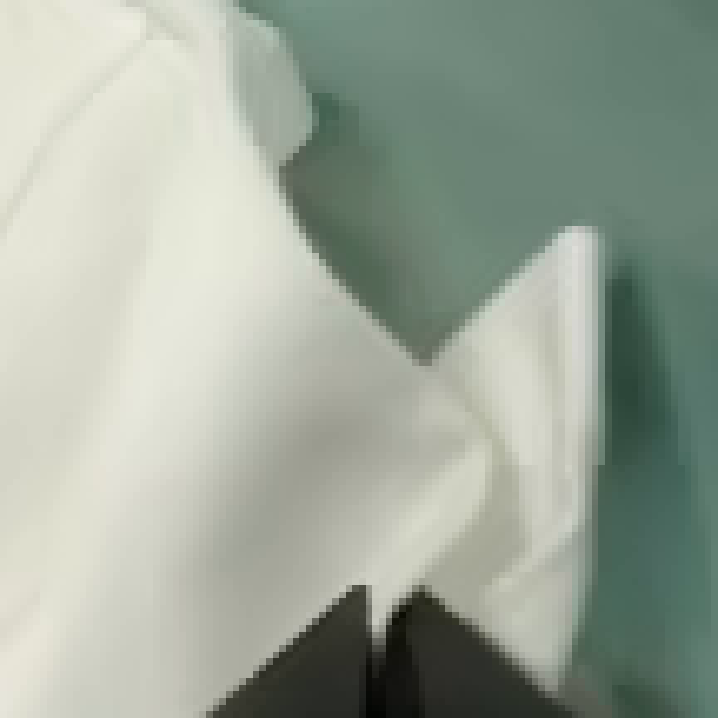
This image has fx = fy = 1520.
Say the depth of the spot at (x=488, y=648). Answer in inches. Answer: 6.9
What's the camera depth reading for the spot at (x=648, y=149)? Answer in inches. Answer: 6.5
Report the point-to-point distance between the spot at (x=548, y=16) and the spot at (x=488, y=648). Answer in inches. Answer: 2.9
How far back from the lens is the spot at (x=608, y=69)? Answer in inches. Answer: 6.5
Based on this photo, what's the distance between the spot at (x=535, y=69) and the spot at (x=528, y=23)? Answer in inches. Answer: 0.2
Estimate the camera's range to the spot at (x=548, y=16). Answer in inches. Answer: 6.7
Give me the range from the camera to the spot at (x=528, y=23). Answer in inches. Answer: 6.9
